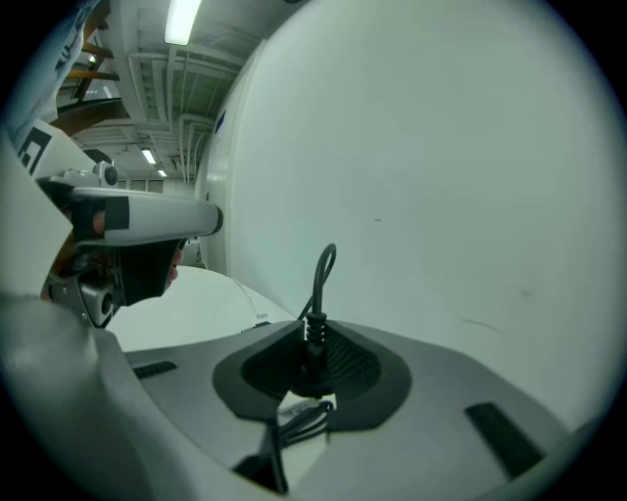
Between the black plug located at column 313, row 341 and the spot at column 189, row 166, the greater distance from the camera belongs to the spot at column 189, row 166.
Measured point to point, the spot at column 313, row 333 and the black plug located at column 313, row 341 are 0.3 inches apart.
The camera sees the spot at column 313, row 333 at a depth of 3.8 inches.
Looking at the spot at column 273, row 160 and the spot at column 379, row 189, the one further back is the spot at column 273, row 160.
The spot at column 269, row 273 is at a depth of 14.2 inches.
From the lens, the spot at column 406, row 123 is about 4.8 inches away.
